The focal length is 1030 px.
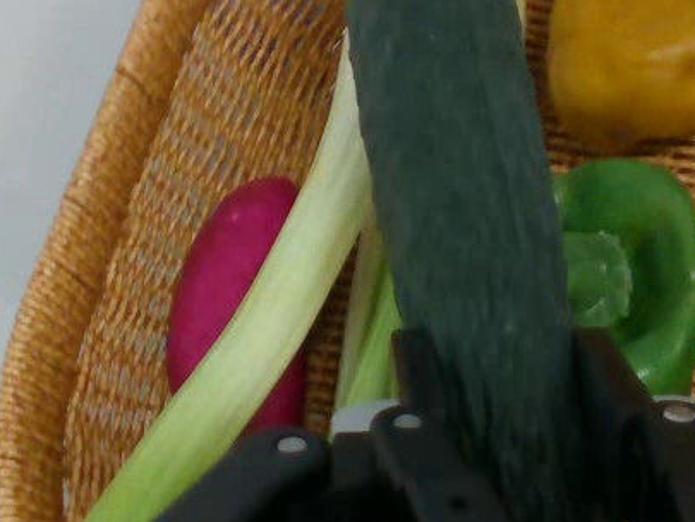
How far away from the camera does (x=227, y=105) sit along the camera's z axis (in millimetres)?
373

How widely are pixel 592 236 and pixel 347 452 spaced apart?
0.12m

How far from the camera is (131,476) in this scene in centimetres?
26.3

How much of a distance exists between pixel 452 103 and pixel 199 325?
0.464 feet

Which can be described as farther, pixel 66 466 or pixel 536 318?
pixel 66 466

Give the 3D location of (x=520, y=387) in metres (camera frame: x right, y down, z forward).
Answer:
(0.030, 0.022, 0.181)

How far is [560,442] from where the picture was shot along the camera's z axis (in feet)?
0.59

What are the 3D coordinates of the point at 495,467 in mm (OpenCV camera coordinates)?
(25, 35, 178)

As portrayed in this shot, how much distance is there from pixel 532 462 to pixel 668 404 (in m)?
0.03

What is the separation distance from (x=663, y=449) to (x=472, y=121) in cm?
7.8

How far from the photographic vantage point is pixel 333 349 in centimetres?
34.2

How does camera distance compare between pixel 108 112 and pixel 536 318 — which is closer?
pixel 536 318

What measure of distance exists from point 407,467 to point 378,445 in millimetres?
13

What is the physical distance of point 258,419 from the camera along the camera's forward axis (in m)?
0.29

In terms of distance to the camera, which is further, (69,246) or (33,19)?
(33,19)

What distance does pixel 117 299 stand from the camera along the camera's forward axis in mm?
337

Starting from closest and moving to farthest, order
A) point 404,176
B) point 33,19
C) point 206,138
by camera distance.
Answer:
point 404,176, point 206,138, point 33,19

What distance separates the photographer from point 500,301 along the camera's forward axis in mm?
185

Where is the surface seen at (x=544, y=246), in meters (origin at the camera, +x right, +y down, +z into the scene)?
(0.036, -0.003, 0.190)

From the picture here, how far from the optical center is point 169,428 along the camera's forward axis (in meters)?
0.27

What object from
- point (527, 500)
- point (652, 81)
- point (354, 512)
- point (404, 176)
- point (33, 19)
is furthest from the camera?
point (33, 19)

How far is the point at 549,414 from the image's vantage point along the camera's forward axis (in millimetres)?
180
